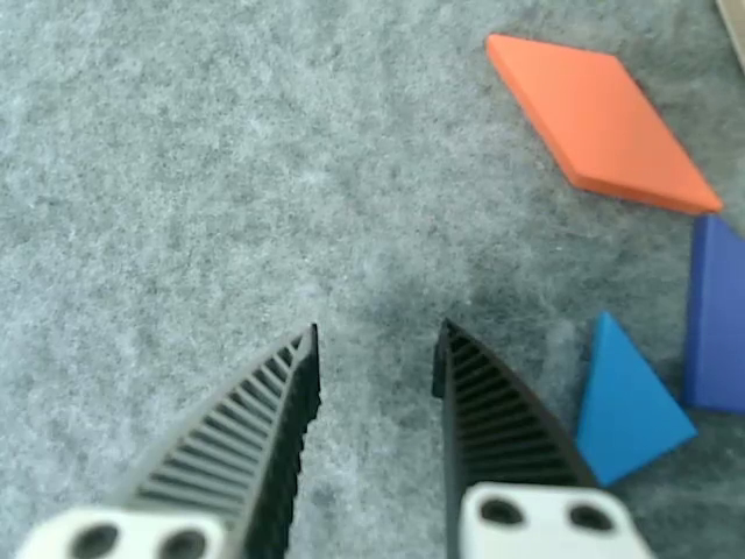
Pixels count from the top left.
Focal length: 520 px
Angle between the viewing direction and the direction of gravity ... 16 deg
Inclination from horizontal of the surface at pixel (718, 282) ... 3 deg
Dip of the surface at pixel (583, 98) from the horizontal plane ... 3 deg
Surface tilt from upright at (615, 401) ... 89 deg
